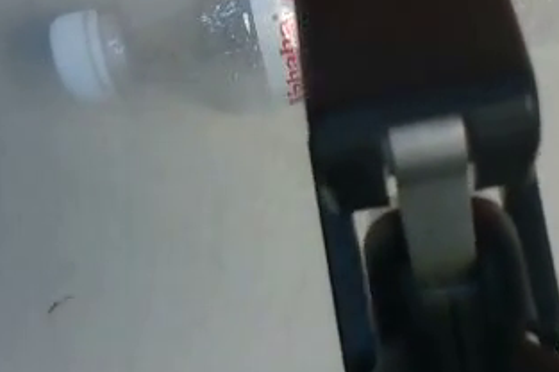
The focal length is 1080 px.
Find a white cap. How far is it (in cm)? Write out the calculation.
Position in the image: (79, 33)
Edge pixels: (81, 11), (83, 99)
Apparent size = sqrt((83 - 81)^2 + (99 - 11)^2) = 88 px
True size ≈ 3.1 cm
Distance = focal length * true size / apparent size = 1080 * 3.1 / 88 = 38.0 cm
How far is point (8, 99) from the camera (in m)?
0.440
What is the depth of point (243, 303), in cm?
52.6
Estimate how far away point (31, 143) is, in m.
0.455
